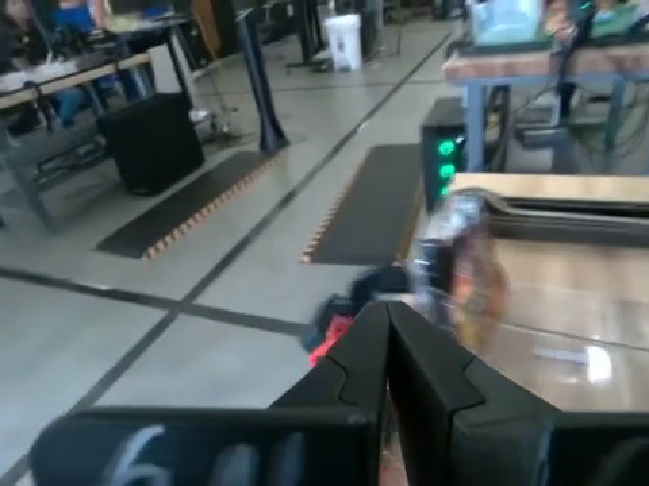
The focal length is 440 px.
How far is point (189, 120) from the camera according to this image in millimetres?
3301

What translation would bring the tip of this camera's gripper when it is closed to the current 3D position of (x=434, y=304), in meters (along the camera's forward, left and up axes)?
(0.237, -0.072, -0.029)

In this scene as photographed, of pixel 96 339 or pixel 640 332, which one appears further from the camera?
pixel 96 339

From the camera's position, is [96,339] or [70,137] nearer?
[96,339]

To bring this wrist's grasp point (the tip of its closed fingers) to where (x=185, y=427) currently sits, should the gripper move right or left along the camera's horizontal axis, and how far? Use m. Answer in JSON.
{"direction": "left", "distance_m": 0.028}

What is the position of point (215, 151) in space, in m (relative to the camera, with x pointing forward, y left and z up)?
(3.719, 0.902, 0.761)

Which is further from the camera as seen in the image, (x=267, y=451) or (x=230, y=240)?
(x=230, y=240)

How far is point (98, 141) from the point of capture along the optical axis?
3.367 meters

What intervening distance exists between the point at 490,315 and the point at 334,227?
1948mm

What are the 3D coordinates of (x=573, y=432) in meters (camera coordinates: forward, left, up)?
(0.034, -0.020, -0.015)

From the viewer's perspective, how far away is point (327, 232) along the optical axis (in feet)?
7.483

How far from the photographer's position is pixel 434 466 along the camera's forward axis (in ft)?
0.221

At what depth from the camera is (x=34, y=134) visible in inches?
123.06

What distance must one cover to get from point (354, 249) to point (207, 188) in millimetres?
1430

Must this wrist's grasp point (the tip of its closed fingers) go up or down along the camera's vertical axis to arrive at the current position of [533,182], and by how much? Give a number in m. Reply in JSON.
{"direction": "up", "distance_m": 0.105}

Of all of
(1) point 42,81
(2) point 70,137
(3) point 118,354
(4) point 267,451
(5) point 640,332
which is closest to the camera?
(4) point 267,451

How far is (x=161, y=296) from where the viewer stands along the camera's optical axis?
6.788ft

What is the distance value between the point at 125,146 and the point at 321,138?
1.448 metres

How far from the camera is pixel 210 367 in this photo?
63.18 inches

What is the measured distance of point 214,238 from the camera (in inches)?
96.82

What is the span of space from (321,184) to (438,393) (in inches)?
109.23

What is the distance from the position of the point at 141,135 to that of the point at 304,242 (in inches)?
60.09

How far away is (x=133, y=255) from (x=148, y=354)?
2.878 ft

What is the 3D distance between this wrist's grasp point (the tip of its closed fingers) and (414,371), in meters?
0.032

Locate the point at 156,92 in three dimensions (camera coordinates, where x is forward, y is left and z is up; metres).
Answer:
(3.372, 1.262, 1.135)

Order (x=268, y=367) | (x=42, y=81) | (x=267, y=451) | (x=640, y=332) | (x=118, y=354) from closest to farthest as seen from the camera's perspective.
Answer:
(x=267, y=451) → (x=640, y=332) → (x=268, y=367) → (x=118, y=354) → (x=42, y=81)

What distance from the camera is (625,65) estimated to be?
3.914 feet
